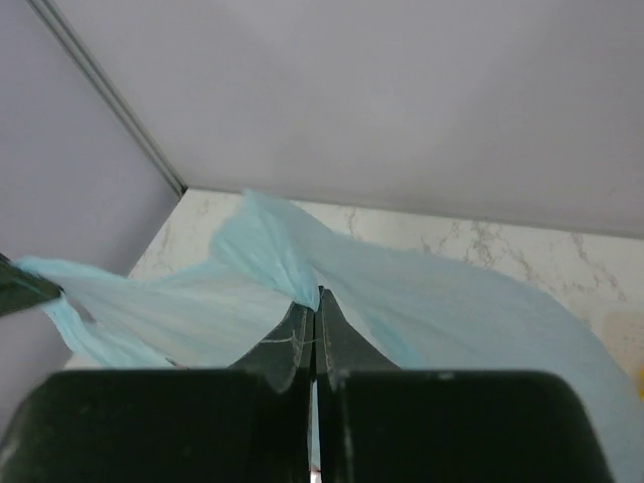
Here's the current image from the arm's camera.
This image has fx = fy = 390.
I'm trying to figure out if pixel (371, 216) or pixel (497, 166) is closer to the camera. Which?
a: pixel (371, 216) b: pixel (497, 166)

b: pixel (497, 166)

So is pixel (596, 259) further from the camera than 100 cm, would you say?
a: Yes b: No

b: No

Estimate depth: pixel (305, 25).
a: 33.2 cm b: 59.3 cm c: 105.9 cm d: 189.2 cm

b: 59.3 cm

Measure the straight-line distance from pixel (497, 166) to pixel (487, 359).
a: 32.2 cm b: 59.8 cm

a: 32.2 cm

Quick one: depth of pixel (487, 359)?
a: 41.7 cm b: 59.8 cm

b: 59.8 cm

